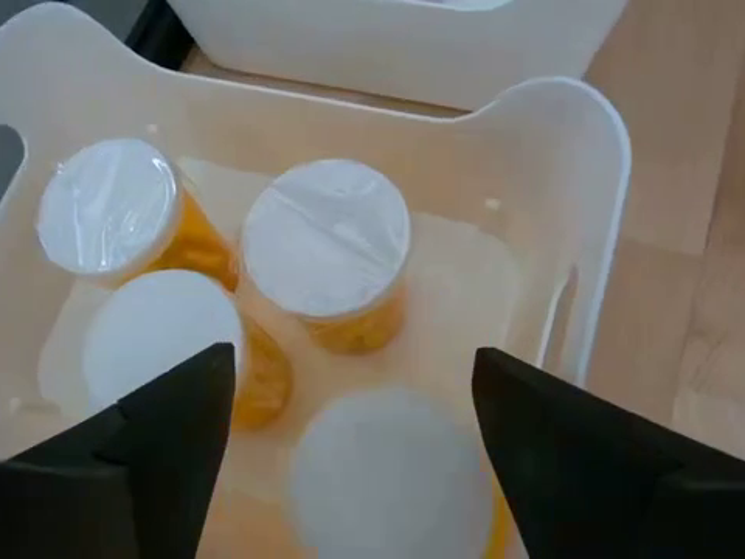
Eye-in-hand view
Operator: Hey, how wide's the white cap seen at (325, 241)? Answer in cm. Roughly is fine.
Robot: 4 cm
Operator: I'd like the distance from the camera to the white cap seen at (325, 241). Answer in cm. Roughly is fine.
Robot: 13 cm
